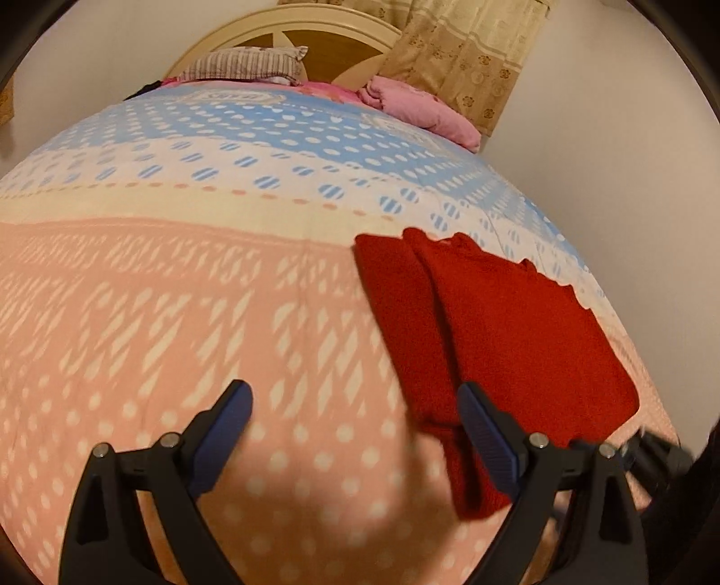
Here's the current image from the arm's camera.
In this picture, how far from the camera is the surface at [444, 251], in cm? Approx. 25.3 cm
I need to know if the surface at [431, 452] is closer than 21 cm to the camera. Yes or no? Yes
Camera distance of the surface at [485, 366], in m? Approx. 0.162 m
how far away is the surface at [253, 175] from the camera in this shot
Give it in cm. Approx. 27.0 cm
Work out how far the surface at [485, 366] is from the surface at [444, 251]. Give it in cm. Approx. 13.0 cm
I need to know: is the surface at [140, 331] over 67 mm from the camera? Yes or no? Yes
